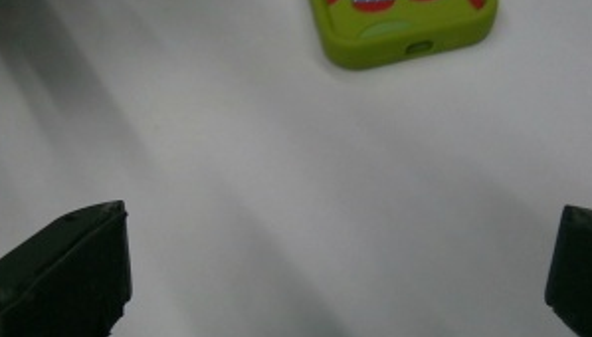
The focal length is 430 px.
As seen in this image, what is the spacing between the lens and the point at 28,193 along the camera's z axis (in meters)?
0.18

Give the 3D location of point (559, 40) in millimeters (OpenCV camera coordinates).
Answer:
(109, -53, 179)

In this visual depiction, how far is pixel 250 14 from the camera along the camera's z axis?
0.21 metres

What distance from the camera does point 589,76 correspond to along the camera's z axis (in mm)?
168

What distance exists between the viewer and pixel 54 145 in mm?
192

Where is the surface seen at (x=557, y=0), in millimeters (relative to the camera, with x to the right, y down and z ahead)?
(114, -73, 190)

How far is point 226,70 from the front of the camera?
7.79 inches

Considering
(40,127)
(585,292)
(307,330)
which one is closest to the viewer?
(585,292)

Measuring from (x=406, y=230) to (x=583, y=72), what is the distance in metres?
0.10

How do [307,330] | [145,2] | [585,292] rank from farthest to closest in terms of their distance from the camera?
1. [145,2]
2. [307,330]
3. [585,292]

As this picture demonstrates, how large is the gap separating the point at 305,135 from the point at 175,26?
97 millimetres

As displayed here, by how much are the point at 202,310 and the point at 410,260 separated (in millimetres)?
72

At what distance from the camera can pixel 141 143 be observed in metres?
0.18

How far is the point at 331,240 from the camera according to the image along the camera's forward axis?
151 mm

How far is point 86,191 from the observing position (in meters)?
0.18

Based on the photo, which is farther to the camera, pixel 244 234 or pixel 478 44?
pixel 478 44

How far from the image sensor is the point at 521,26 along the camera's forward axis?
185 millimetres

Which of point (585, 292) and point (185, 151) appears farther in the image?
point (185, 151)

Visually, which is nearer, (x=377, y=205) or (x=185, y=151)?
(x=377, y=205)

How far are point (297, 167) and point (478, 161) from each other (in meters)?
0.07

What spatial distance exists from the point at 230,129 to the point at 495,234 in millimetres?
109

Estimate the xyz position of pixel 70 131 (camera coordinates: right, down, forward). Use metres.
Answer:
(-0.102, -0.016, 0.194)
